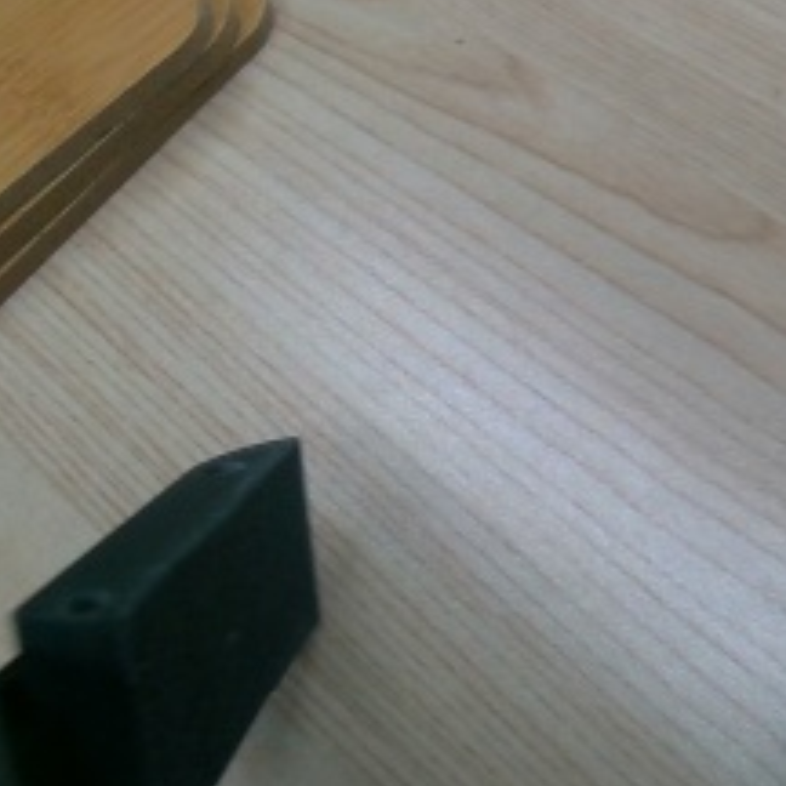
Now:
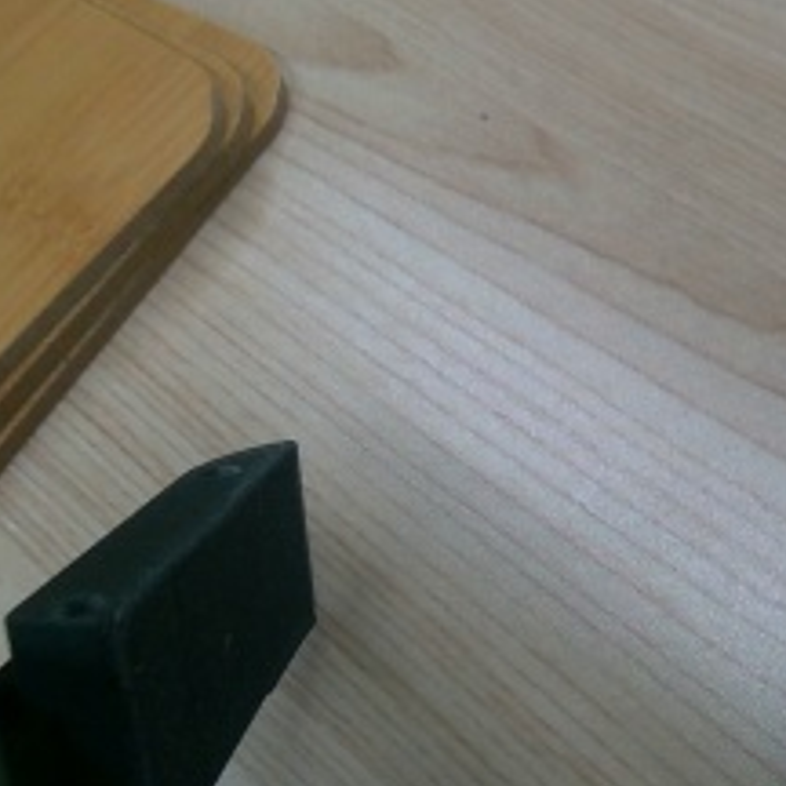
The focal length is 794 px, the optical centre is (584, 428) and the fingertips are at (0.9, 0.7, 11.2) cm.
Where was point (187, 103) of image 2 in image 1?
[176, 2]
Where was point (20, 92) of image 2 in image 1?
out of view
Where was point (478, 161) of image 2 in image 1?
[450, 80]
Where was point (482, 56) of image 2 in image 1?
out of view
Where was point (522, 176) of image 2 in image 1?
[491, 94]
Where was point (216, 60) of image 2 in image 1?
out of view
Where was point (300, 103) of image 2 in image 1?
[285, 22]
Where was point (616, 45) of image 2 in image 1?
out of view
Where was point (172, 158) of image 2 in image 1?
[158, 49]
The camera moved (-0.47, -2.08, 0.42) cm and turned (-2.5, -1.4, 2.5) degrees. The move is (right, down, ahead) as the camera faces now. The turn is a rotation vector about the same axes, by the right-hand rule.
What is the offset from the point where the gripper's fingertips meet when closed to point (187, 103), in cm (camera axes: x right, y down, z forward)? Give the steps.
Match in image 1: (176, 2)
Lens distortion: small
Corrected for the turn = (176, 2) rotated by (2.5, 1.4, -2.5) degrees = (172, -20)
Disparity in y = -20 - 103 = -123 px
Pixels from centre = -20 - 428 = -448 px
Depth = (focal length × move down - pixels from centre × move ahead) / disparity = (794 × (-2.08) - (-448) × 0.42) / (-123) = (-1651.52 - (-188.16)) / (-123) = -1463.36 / (-123) = 11.9 cm
Right of the camera = (x - centre x) × depth / focal length = (187 - 584) × 11.9 / 794 = -6.0 cm
Down from the camera = (y - centre y) × depth / focal length = (103 - 428) × 11.9 / 794 = -4.9 cm
Offset = (right, down, depth) - fingertips = (-6.0, -4.9, 11.9) - (0.9, 0.7, 11.2) = (-6.9, -5.6, 0.7) cm
Would closing now pinch that exact spot? no
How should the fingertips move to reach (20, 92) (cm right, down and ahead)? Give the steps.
Match in image 1: out of view, so can't triangulate
Estimated depth ≈ 12.5 cm
Right of the camera ≈ -9.0 cm
Down from the camera ≈ -5.4 cm
Offset = (right, down, depth) - fingertips = (-9.0, -5.4, 12.5) - (0.9, 0.7, 11.2) = (-9.9, -6.1, 1.3) cm
Would closing now pinch that exact spot? no
